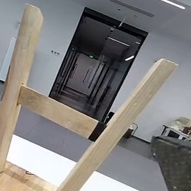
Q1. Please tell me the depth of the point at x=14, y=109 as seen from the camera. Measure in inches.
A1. Close to 9.8 inches.

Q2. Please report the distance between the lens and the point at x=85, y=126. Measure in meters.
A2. About 0.253 meters.

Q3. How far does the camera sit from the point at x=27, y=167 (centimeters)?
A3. Its depth is about 33.8 centimeters.

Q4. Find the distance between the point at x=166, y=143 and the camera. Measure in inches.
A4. I'd estimate 3.6 inches.

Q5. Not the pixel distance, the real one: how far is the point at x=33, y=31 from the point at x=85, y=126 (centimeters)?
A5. Just about 12.5 centimeters.

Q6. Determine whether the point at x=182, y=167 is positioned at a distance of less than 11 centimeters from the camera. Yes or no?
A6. yes

